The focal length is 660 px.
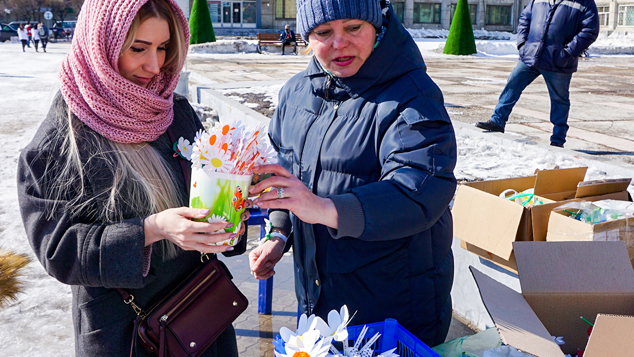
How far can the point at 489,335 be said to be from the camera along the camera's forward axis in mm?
2178

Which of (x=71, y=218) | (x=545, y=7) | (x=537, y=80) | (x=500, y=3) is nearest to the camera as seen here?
(x=71, y=218)

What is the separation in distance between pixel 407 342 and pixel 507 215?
1570 mm

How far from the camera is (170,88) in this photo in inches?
73.9

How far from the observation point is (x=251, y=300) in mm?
4416

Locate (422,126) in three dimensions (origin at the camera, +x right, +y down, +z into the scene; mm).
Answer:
(308, -150, 1930)

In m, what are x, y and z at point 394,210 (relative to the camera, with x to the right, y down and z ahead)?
(0.21, 0.09, 1.79)

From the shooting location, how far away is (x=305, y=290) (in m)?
2.22

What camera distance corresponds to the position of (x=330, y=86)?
7.17ft

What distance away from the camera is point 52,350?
3.67 m

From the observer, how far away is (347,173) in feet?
6.69

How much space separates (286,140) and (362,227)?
67cm

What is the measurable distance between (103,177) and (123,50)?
0.33m

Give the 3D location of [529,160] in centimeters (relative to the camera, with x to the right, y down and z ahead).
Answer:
(208, -18, 644)

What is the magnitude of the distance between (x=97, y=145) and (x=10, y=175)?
6.97m

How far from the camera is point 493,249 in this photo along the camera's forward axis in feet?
10.6

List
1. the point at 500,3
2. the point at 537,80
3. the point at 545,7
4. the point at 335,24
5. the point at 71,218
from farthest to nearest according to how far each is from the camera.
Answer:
the point at 500,3
the point at 537,80
the point at 545,7
the point at 335,24
the point at 71,218

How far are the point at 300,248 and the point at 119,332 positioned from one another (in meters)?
0.70

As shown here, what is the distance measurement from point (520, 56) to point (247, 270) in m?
4.87

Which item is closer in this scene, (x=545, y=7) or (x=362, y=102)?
(x=362, y=102)

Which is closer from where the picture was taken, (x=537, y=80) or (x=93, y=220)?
(x=93, y=220)

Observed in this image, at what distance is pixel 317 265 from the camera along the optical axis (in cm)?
213

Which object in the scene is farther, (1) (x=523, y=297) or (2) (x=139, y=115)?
(1) (x=523, y=297)
